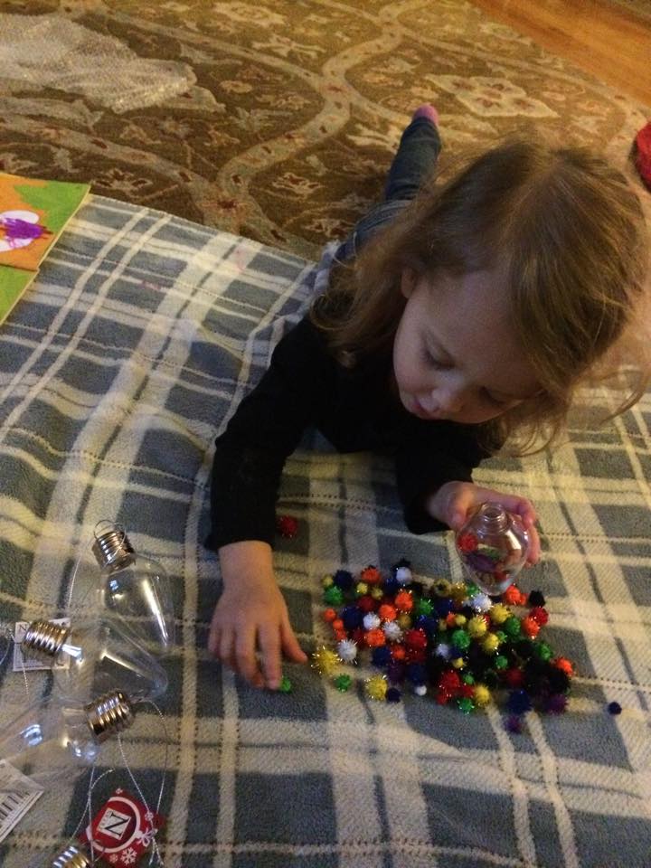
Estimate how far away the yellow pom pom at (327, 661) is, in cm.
68.1
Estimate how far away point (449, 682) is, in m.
0.678
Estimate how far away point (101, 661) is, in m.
0.628
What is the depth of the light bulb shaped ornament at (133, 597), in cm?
66.3
